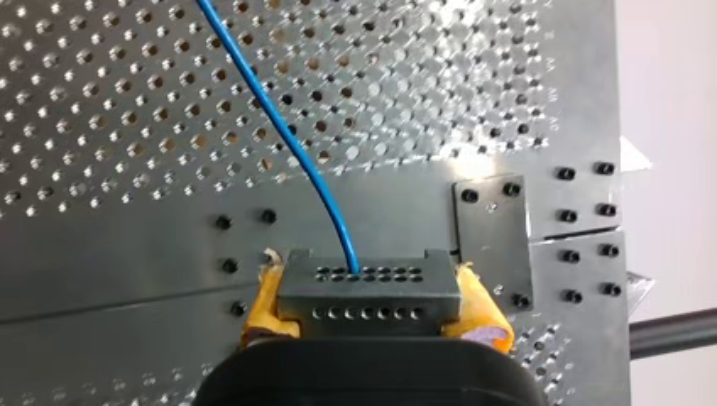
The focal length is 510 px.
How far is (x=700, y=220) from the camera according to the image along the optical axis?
406 mm

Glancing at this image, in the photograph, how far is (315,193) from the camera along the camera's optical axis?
347 millimetres

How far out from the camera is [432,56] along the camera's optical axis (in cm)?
34.2

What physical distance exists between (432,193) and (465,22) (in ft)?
0.381

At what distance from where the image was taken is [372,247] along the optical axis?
0.356 m

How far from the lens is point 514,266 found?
36.6cm

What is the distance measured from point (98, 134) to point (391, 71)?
19.3 cm

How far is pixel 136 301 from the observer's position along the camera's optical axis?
0.344 m

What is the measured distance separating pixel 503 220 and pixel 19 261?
0.324 metres

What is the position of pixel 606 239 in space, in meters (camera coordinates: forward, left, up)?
(0.374, -0.180, -0.016)

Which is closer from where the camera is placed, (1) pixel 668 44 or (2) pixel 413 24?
(2) pixel 413 24

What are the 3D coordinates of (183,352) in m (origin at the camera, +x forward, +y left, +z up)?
(0.352, 0.122, -0.093)

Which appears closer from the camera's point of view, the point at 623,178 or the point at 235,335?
the point at 235,335

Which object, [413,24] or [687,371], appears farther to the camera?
[687,371]

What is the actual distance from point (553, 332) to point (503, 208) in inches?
4.09

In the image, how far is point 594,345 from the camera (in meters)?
0.385

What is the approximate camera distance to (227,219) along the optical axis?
1.119ft

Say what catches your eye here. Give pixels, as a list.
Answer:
- connector [369, 286]
